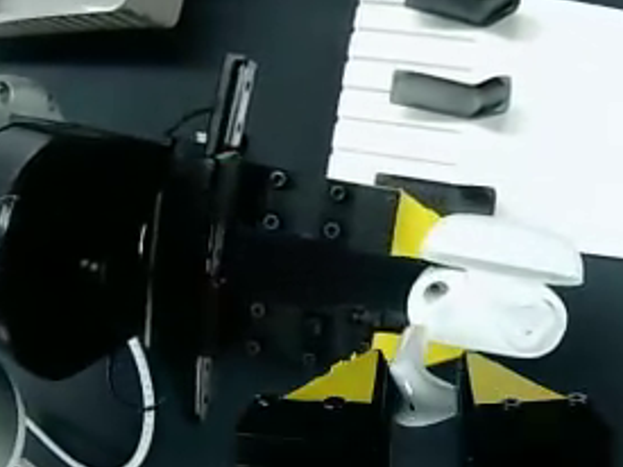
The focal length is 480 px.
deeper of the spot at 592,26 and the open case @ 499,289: spot at 592,26
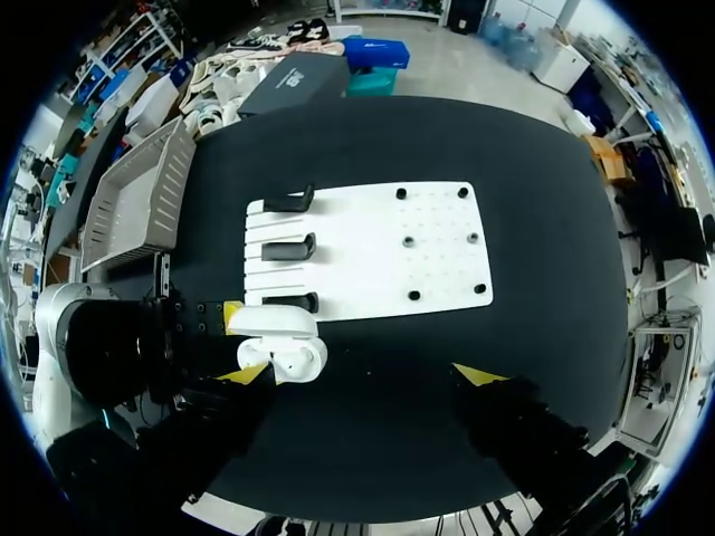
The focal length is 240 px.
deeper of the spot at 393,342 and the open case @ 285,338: spot at 393,342
